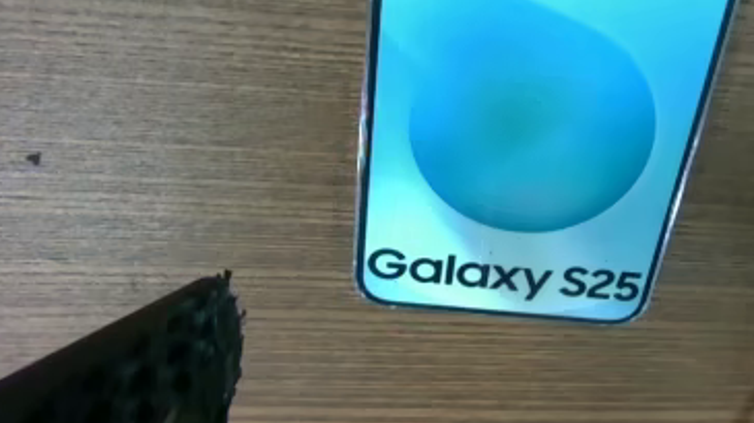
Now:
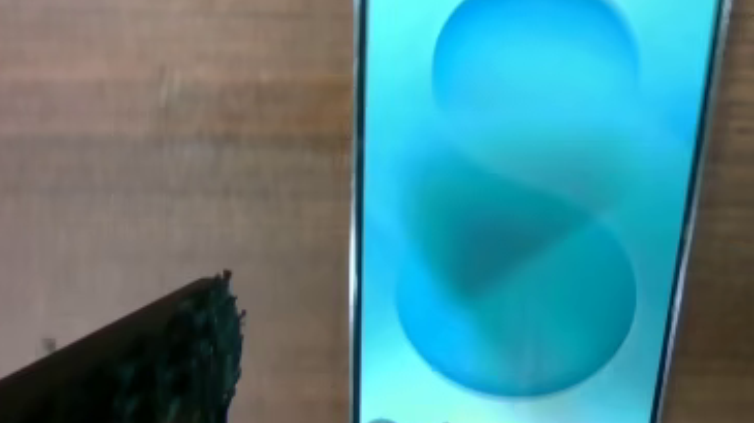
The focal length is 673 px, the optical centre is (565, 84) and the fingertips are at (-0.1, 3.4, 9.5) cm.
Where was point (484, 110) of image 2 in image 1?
out of view
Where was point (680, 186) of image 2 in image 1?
[714, 27]
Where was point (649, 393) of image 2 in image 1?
[655, 233]
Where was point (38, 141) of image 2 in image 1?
out of view
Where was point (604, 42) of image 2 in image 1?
out of view
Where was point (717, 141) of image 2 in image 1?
out of view
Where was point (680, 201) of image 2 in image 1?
[712, 43]
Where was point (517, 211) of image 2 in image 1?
[544, 41]
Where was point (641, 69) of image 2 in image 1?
out of view
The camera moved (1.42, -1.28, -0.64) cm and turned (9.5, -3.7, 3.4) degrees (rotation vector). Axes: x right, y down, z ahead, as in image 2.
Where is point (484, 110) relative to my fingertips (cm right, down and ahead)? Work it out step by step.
In image 1: out of view, so can't triangulate
Depth ≈ 13.3 cm
Right of the camera = (x - centre x) · depth / focal length = (484 - 565) · 13.3 / 673 = -1.6 cm
Down from the camera = (y - centre y) · depth / focal length = (110 - 84) · 13.3 / 673 = 0.5 cm
Offset = (right, down, depth) - fingertips = (-1.6, 0.5, 13.3) - (-0.1, 3.4, 9.5) = (-1.5, -2.9, 3.8) cm
Between the fingers? no
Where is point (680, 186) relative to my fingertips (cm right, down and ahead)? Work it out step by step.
In image 1: (714, 27)
Lens distortion: small
With the camera's turn undone = (714, 27) rotated by (-9.5, 3.7, -3.4) degrees = (760, 129)
Parallax in x = 760 - 680 = 80 px
Pixels from centre = 760 - 565 = 195 px
Depth = (focal length · move right - pixels from centre · move ahead) / parallax = (673 · 1.42 - 195 · (-0.64)) / 80 = (955.66 - (-124.8)) / 80 = 1080.46 / 80 = 13.5 cm
Right of the camera = (x - centre x) · depth / focal length = (680 - 565) · 13.5 / 673 = 2.3 cm
Down from the camera = (y - centre y) · depth / focal length = (186 - 84) · 13.5 / 673 = 2.0 cm
Offset = (right, down, depth) - fingertips = (2.3, 2.0, 13.5) - (-0.1, 3.4, 9.5) = (2.4, -1.4, 4.0) cm
Between the fingers? no
